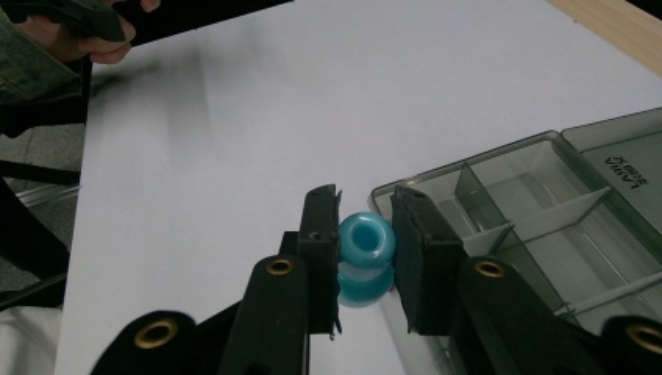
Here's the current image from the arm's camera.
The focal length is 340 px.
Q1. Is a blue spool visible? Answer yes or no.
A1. Yes

